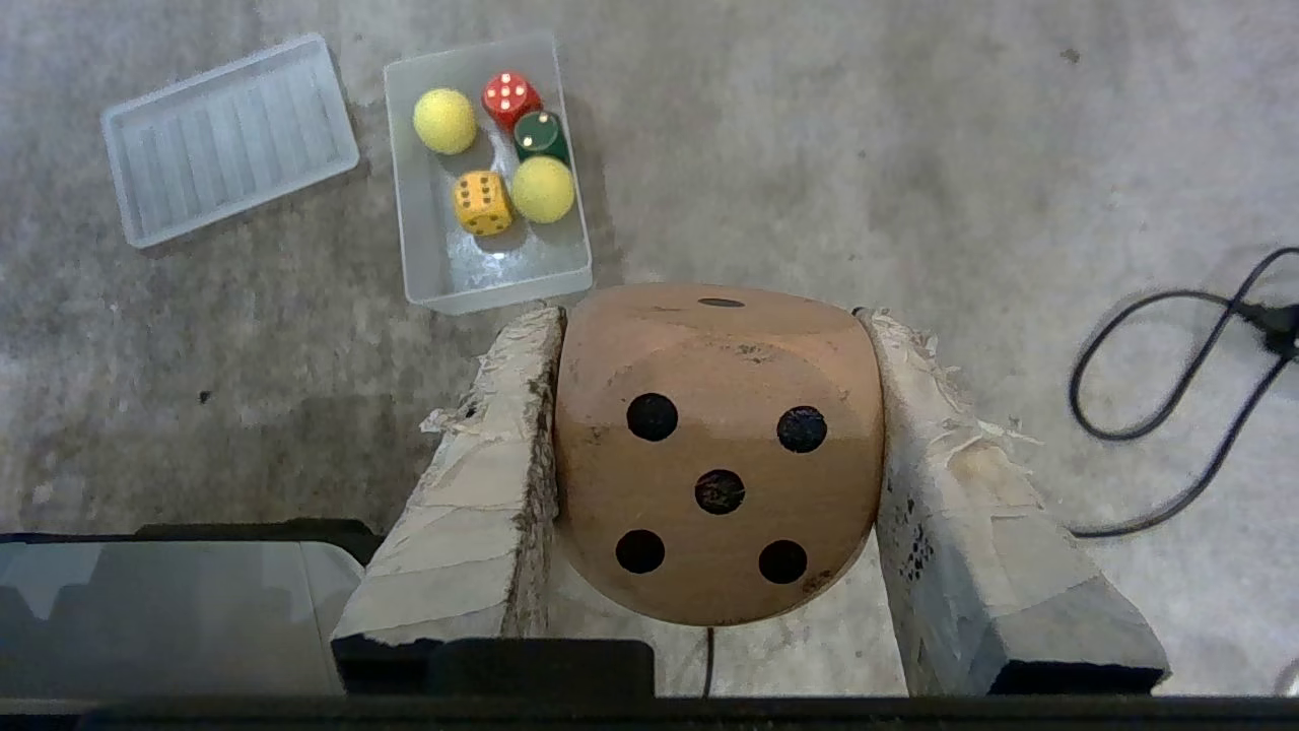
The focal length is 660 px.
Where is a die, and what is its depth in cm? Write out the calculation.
Position in the image: (484, 216)
Edge pixels: (471, 172), (489, 234)
Span in the image = sqrt((489 - 471)^2 + (234 - 172)^2) = 65 px
Physical span: about 6.3 cm
Distance = focal length * physical span / span in the image = 660 * 6.3 / 65 = 64.0 cm
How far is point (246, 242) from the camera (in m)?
0.72
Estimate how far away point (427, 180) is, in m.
0.71
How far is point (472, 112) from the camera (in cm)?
68.9
